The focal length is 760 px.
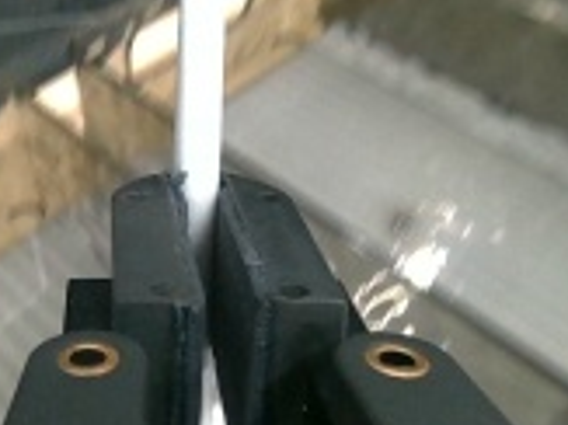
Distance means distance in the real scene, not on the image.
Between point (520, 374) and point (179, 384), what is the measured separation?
0.545ft

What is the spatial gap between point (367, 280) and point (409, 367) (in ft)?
0.575

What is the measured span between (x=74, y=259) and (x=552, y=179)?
0.217 metres

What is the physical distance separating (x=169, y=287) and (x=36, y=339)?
231 mm

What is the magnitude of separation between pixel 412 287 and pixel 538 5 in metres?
0.171

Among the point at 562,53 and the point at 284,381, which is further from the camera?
the point at 562,53

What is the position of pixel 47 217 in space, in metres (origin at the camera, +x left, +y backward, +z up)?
(0.106, -0.328, -0.003)

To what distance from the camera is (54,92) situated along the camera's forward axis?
30.3 cm

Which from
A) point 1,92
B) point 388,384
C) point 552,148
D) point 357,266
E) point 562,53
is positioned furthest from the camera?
point 552,148

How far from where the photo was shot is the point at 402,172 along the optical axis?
36.9 cm

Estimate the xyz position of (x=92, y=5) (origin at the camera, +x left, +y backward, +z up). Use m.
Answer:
(0.416, -1.595, 0.453)

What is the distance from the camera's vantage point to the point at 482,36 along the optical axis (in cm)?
37.5

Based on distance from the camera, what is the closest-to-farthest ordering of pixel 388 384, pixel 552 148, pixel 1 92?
pixel 388 384 < pixel 1 92 < pixel 552 148

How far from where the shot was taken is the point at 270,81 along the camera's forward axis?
40.3 centimetres

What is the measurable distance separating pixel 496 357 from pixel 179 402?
16.6 centimetres

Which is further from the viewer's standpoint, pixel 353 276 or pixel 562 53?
pixel 562 53

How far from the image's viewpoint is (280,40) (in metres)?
0.414

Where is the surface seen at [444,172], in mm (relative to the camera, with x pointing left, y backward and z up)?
(-71, -370, 19)

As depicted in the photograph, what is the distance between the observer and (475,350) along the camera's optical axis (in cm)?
23.4

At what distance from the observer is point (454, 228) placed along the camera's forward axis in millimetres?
350

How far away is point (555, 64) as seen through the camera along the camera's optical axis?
1.186 feet

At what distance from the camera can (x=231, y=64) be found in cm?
39.4

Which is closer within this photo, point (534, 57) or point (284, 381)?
point (284, 381)
